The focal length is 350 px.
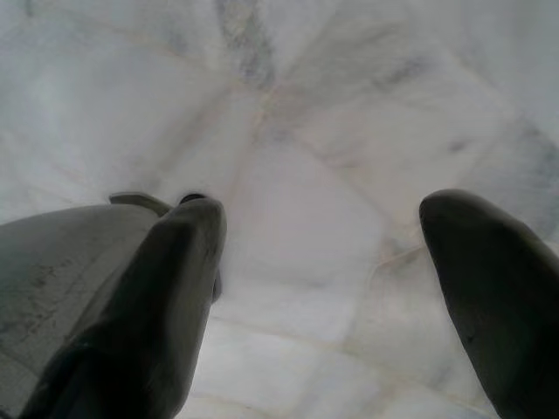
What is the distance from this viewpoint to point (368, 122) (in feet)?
2.093

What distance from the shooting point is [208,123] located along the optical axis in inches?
24.29

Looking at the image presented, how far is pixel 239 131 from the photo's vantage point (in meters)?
0.621

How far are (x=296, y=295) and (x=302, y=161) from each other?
247mm

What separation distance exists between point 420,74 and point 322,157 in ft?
0.782

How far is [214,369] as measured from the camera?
668mm

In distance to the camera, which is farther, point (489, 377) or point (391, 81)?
point (391, 81)

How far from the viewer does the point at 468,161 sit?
2.198ft

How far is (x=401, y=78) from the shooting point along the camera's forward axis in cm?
64.0

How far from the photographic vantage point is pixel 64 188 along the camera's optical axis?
24.14 inches

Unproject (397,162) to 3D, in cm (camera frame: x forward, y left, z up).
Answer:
(64.8, -22.0, 7.8)

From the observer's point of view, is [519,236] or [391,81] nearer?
[519,236]

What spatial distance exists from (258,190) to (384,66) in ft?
1.051

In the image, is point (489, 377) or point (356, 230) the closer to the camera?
point (489, 377)

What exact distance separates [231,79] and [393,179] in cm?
34.2

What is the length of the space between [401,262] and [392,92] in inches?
12.36

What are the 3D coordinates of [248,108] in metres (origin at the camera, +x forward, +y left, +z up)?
(0.620, 0.053, 0.169)

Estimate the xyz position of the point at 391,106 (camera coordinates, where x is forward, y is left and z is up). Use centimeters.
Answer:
(64.0, -20.6, 18.0)

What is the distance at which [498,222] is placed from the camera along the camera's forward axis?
0.076 meters

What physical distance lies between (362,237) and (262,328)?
25.2 cm

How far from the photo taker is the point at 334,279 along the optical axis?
656 mm
